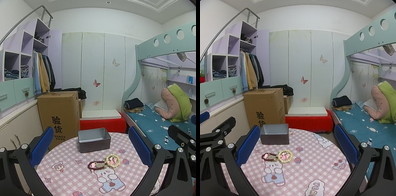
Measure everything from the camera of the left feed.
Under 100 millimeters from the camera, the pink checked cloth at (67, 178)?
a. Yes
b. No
b
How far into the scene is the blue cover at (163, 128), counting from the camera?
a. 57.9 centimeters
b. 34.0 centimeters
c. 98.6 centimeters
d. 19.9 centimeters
c
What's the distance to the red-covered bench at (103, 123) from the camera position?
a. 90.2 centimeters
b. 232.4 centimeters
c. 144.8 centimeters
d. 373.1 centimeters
c
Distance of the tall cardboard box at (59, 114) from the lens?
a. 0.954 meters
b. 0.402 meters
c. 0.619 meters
a
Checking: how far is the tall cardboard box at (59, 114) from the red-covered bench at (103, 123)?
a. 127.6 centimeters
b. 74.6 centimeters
b
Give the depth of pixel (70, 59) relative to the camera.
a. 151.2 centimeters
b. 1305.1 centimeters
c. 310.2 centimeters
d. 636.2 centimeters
a
